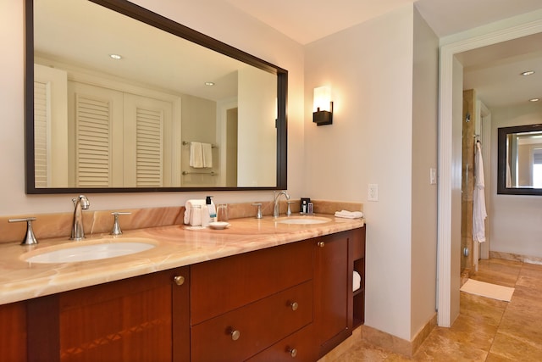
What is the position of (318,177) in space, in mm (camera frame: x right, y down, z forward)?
(372, -27, 2359)

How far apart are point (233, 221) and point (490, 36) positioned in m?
2.15

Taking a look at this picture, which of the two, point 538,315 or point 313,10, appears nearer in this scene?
point 313,10

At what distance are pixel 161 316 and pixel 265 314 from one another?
52 centimetres

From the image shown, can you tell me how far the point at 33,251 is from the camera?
102 centimetres

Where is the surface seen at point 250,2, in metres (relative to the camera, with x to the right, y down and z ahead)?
(-0.13, -1.11, 1.86)

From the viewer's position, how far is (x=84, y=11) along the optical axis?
1.32 meters

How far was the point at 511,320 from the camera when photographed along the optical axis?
239cm

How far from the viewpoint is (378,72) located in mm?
2018

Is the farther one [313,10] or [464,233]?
[464,233]

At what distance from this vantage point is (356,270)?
6.86ft

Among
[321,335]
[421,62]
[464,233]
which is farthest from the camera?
[464,233]

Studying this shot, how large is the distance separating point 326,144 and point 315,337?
1.34 metres

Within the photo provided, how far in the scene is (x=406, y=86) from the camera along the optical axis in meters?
1.89

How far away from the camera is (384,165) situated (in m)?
1.98

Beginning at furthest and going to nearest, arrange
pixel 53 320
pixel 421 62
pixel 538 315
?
pixel 538 315 > pixel 421 62 > pixel 53 320

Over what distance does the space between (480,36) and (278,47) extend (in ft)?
4.66

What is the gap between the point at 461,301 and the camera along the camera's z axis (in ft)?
9.16

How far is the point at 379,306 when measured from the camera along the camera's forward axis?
201 centimetres

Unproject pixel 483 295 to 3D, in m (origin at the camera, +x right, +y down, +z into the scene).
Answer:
(2.10, 1.13, 2.94)

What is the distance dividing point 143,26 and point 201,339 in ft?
4.86

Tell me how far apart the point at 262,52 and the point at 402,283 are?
182 cm

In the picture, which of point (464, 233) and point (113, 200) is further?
point (464, 233)
